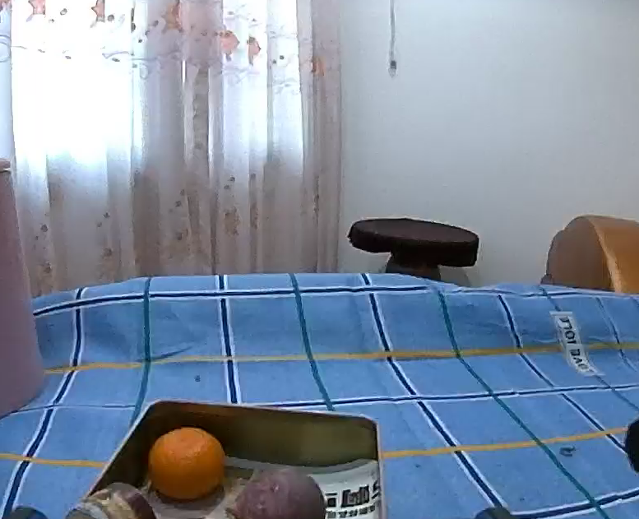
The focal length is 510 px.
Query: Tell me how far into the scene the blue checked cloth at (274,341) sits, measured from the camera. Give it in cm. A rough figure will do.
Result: 48
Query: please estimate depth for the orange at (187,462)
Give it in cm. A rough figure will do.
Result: 26
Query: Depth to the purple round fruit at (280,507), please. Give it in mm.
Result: 218
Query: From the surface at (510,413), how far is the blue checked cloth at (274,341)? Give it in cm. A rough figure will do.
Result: 23
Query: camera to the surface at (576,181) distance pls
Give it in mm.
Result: 2375
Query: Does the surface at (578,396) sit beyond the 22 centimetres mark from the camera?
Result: yes
